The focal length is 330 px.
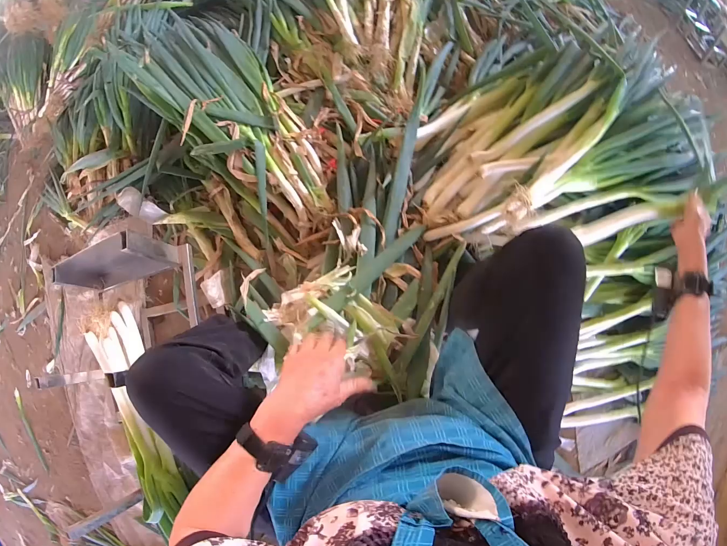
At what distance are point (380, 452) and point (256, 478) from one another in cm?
13.8

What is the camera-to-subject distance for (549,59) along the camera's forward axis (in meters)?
0.622

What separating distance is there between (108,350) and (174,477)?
315 mm

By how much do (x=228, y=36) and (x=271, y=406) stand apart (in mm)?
1030

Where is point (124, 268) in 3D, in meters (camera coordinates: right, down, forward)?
(-0.583, -0.012, 0.666)

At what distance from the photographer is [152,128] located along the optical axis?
2.770 ft

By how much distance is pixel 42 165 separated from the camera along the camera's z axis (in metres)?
0.984

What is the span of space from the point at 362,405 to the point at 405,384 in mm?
100

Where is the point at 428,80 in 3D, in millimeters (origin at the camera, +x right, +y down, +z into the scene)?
(202, -544, 827)

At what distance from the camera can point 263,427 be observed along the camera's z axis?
0.319 metres

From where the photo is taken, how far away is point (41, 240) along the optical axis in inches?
35.56

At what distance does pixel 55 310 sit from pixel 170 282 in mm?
607

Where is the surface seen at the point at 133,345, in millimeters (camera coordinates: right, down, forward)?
(-521, 169, 617)

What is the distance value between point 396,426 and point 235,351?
30.3 centimetres

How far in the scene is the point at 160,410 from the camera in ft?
1.152

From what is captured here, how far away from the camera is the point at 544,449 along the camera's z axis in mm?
348

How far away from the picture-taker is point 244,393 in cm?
43.6

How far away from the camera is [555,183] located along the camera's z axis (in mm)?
586
